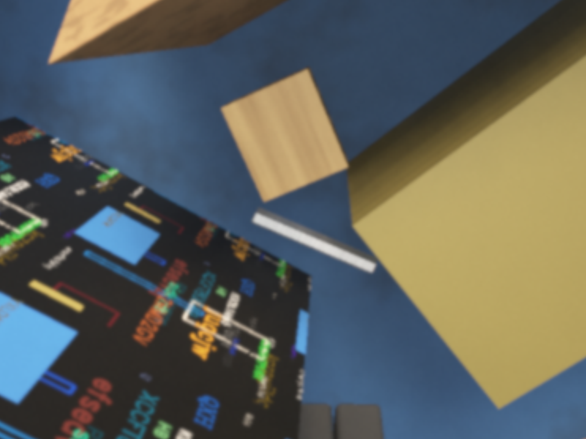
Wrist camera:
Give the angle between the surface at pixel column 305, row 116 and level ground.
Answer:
0°
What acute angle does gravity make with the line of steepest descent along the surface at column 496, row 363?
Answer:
90°
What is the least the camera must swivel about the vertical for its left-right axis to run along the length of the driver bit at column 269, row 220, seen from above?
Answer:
23°
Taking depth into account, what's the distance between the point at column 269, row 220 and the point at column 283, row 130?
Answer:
3 cm
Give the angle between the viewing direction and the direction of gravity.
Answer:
17°
